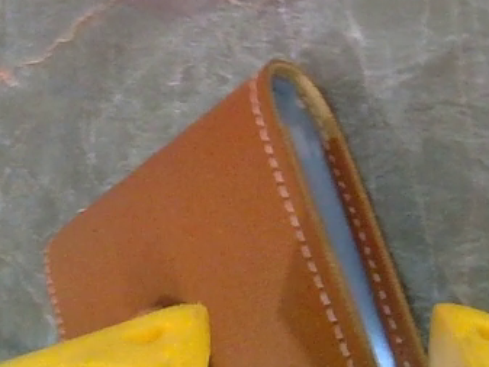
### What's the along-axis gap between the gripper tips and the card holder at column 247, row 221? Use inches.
1.0 inches

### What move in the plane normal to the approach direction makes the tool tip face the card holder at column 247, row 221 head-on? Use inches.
left: 0.6 inches; up: 0.1 inches

